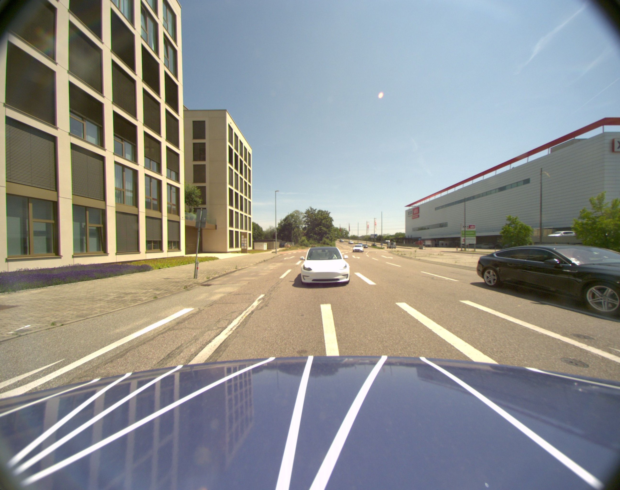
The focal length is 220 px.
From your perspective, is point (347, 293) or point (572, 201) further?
point (572, 201)

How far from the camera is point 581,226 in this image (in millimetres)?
27347

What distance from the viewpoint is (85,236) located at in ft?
44.3

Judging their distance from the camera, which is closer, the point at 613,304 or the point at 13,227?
the point at 613,304

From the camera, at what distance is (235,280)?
11503 millimetres

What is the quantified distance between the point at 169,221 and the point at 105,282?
1262 centimetres

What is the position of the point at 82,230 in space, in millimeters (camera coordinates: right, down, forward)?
(-14306, -1074, 13608)

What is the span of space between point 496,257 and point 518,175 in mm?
93498

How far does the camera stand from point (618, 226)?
24150 mm

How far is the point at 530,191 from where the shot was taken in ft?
223

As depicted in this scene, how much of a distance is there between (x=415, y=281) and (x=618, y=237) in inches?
1321

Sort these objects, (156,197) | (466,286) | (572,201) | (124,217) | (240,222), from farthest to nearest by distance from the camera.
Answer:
1. (572,201)
2. (240,222)
3. (156,197)
4. (124,217)
5. (466,286)

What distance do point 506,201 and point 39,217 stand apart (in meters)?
107

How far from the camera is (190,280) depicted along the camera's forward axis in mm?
10961

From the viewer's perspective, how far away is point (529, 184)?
6829 centimetres

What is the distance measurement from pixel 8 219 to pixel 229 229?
25.6 meters

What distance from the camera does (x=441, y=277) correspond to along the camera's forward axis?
10.3m

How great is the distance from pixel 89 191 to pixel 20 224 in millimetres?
3761

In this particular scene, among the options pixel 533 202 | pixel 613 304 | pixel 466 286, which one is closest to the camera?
pixel 613 304

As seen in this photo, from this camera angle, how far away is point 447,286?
311 inches

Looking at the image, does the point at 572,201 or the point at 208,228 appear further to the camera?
the point at 572,201

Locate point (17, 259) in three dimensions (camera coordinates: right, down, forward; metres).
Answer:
(-14.04, 0.56, 10.41)

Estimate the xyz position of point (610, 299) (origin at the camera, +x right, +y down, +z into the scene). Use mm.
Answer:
(5735, 997, 4172)
